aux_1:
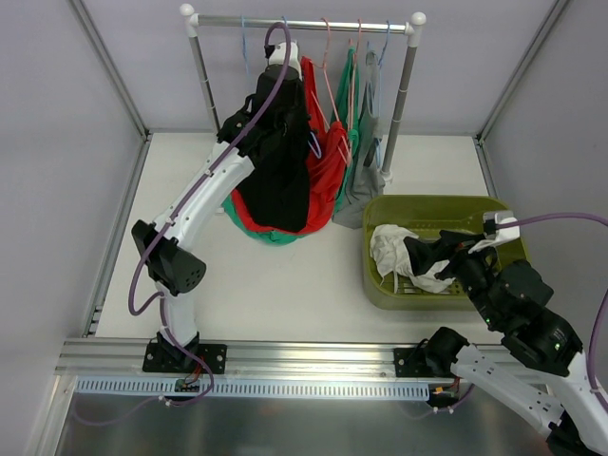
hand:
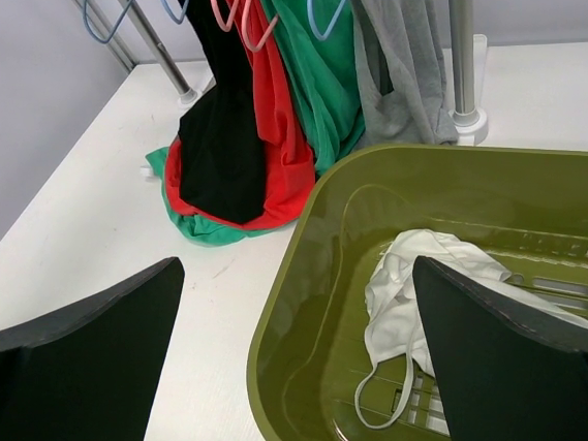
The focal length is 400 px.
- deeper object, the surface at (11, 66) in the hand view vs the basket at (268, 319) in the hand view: the surface at (11, 66) in the hand view
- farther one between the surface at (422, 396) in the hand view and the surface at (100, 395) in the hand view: the surface at (422, 396) in the hand view
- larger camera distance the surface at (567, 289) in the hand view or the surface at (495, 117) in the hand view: the surface at (495, 117) in the hand view
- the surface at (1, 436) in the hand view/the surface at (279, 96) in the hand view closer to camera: the surface at (1, 436) in the hand view
